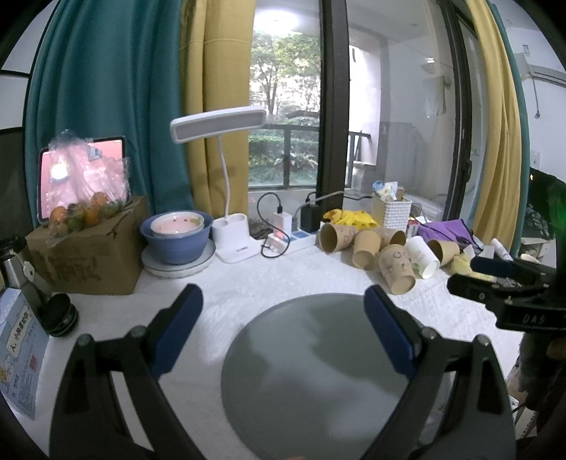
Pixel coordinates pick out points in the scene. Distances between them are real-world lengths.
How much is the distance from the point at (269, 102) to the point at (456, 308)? Somewhere around 701 mm.
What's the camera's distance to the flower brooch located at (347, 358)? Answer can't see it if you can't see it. can't see it
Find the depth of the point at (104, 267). Roughly 287 mm.
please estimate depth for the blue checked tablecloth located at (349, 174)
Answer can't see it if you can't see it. can't see it
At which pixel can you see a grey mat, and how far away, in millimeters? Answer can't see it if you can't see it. (318, 389), 206 mm
